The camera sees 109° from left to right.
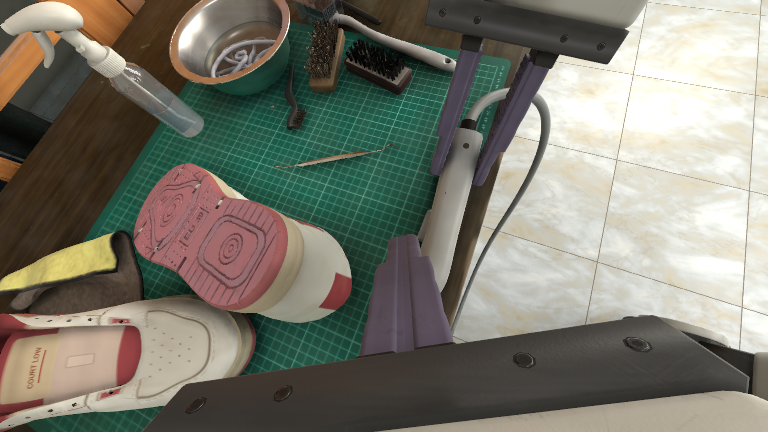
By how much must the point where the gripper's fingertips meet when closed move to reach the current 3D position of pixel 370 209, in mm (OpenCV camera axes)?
(-32, -33, 115)

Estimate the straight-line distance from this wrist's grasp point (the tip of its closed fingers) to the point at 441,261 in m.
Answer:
0.068

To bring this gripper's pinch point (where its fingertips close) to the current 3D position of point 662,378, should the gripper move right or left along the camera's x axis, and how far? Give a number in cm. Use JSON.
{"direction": "right", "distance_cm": 3.7}

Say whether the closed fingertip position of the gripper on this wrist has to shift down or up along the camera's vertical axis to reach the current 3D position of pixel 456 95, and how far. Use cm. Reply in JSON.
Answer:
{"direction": "up", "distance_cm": 12.8}

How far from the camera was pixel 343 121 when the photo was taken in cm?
36.3

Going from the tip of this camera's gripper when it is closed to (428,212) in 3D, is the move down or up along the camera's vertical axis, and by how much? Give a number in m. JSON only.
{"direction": "up", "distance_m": 0.029}

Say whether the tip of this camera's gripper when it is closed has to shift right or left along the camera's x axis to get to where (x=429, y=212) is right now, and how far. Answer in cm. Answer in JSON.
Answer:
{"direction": "right", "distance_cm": 3.1}

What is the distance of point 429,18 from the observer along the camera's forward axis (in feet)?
0.633

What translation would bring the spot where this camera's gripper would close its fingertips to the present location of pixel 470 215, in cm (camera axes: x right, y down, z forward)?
(8.0, -2.6, 10.0)

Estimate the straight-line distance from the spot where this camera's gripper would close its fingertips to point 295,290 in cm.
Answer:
9.0

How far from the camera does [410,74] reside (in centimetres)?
35.4

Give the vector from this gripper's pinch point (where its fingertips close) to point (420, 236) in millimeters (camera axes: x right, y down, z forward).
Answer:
(21, -5, 72)

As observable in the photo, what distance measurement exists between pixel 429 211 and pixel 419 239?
0.031 meters

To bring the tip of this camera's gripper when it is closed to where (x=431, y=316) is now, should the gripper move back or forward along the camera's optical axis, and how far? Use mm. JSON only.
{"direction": "back", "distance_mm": 103}

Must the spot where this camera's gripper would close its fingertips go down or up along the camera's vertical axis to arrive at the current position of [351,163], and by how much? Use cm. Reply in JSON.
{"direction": "up", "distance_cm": 9.1}

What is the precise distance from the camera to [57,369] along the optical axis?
0.763 feet

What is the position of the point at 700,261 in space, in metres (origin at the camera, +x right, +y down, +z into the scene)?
(1.020, 0.147, 0.888)

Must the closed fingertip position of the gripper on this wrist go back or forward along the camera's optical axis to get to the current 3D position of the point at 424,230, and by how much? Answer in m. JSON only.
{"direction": "forward", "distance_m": 0.073}
